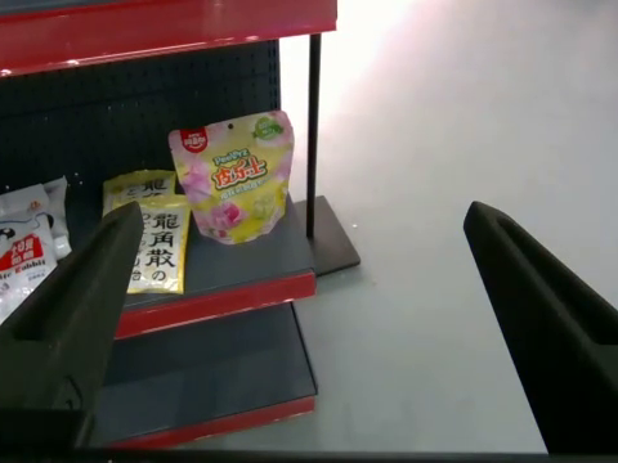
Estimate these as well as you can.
| estimated depth of the snack bags @ 232,174 | 60.7 centimetres |
| depth to the point at 243,260 | 67.4 centimetres |
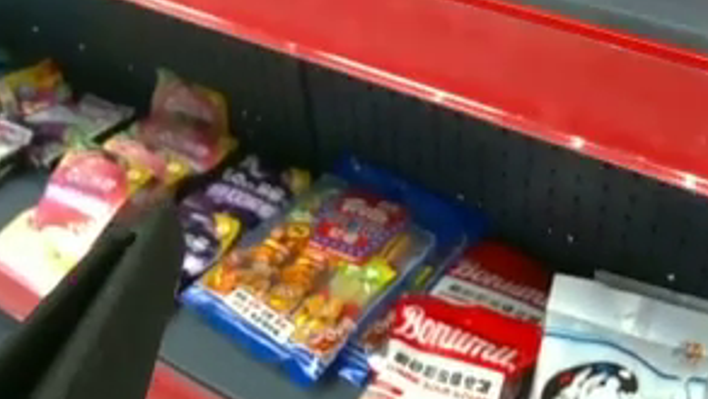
| estimated depth of the blue pack @ 317,269 | 72.4 centimetres |
| depth to the red bag @ 438,390 | 60.9 centimetres |
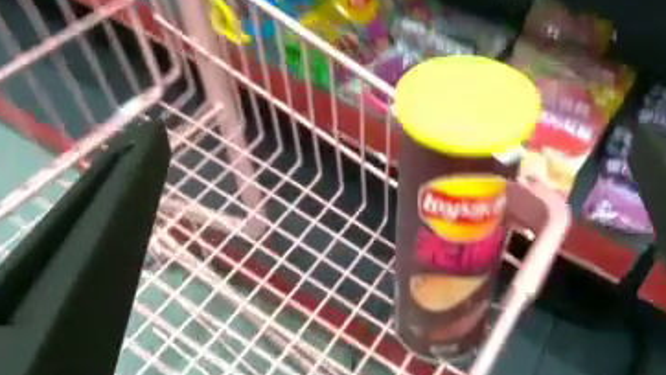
| estimated depth of the chips can @ 457,215 | 30.7 centimetres |
| depth to the point at 657,76 | 76.8 centimetres |
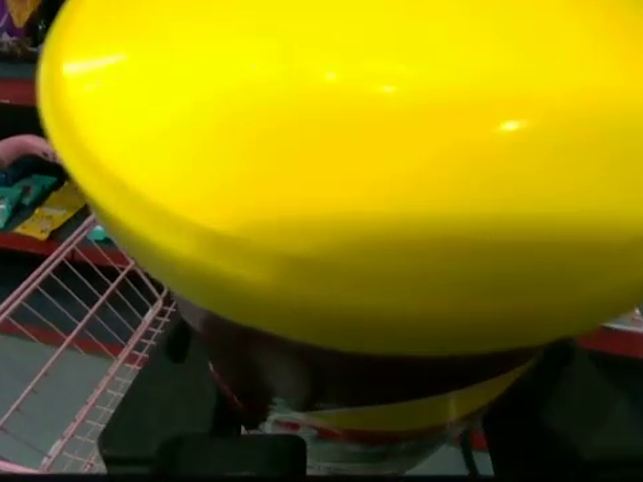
| estimated depth of the point at 4,154 | 65.6 centimetres |
| depth to the point at 32,362 | 137.1 centimetres |
